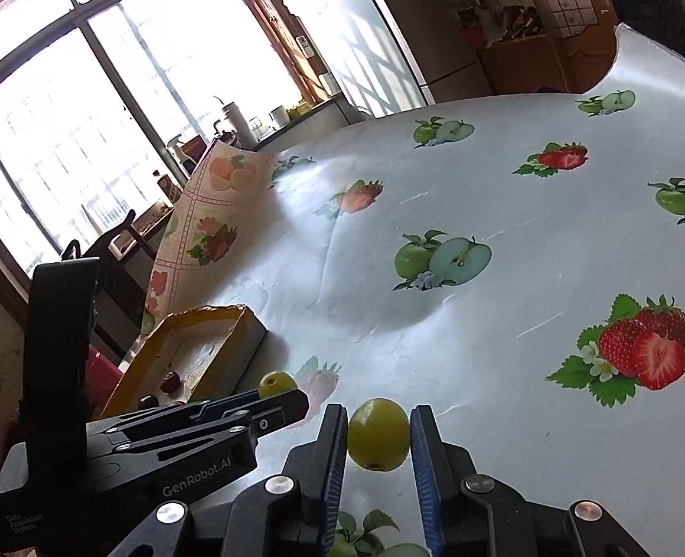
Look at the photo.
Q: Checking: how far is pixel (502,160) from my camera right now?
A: 389 mm.
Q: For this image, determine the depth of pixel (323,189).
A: It's about 511 mm away.
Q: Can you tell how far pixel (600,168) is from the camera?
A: About 291 mm.
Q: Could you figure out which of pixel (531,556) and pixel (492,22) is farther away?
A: Pixel (492,22) is more distant.
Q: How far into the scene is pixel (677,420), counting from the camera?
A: I'd say 109 mm.
